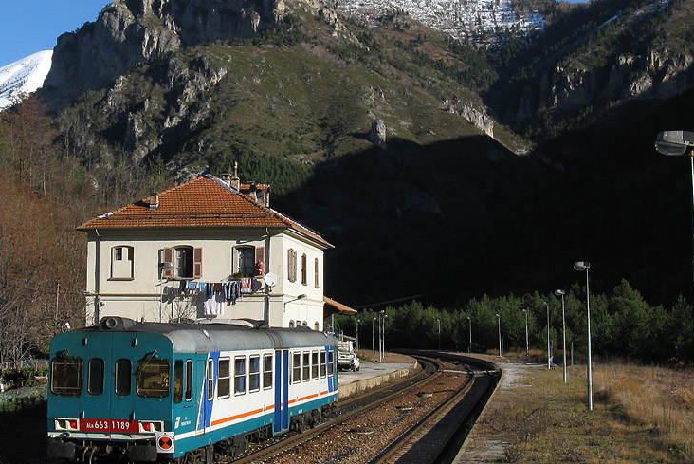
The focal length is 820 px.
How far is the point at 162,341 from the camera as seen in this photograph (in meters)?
13.6

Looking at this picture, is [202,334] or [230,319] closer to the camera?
[202,334]

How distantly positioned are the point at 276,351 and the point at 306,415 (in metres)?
4.07

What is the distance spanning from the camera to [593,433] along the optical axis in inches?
853

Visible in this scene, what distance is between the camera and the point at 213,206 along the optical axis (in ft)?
124

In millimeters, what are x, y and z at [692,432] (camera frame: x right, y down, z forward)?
(8516, 4936, 20895)

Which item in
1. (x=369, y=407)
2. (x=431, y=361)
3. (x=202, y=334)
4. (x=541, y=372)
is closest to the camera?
(x=202, y=334)

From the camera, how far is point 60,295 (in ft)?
158

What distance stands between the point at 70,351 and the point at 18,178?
68.9m

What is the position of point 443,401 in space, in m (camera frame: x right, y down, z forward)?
(3.78, 6.69, 32.84)

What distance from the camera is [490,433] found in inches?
857

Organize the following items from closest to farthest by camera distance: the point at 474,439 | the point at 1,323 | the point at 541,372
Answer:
the point at 474,439 → the point at 1,323 → the point at 541,372

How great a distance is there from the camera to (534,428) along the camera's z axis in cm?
2217

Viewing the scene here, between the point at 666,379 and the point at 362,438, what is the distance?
2654 cm

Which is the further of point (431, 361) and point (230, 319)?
point (431, 361)

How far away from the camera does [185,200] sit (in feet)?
126

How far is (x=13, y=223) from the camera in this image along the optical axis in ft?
191

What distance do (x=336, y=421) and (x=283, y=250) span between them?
12.4 metres

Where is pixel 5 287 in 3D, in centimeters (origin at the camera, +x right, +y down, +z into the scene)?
(-1828, 295, 4320)

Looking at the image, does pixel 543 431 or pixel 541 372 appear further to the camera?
pixel 541 372

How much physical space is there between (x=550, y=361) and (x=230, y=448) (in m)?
41.9

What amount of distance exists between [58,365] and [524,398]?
74.1ft

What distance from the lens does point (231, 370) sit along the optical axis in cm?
1607
